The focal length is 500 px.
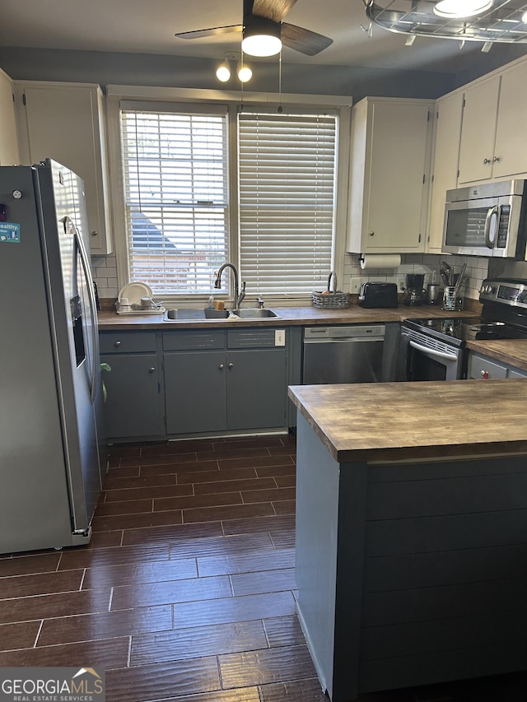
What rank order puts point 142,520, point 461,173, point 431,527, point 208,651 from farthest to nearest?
1. point 461,173
2. point 142,520
3. point 208,651
4. point 431,527

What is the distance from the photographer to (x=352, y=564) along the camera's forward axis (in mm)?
1463

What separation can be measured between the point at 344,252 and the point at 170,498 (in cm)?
244

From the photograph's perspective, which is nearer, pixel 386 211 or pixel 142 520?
pixel 142 520

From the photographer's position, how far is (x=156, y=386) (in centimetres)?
350

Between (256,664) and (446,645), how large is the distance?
0.66 m

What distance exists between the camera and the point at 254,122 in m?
3.88

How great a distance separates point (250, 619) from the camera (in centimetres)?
198

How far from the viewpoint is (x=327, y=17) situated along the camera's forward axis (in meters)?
2.99

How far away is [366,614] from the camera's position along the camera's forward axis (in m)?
1.53

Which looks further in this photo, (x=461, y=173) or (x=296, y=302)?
(x=296, y=302)

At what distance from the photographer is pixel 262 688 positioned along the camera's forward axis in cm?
168

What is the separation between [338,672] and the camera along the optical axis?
1.54 m

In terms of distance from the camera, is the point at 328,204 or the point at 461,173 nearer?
the point at 461,173

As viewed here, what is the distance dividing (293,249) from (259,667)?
3.09 meters

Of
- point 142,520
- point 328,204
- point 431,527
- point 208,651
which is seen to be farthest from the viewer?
point 328,204

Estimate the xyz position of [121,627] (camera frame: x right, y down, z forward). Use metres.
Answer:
(-0.55, 1.08, 1.94)

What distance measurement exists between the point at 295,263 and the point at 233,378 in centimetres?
119

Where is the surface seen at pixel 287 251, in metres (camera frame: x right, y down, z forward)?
(0.20, -0.83, 4.14)

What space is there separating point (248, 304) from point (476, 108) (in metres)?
2.12

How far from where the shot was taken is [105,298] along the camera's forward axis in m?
3.91

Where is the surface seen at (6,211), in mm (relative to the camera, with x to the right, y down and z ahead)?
(-1075, -587, 2092)

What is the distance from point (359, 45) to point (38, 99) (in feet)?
7.22
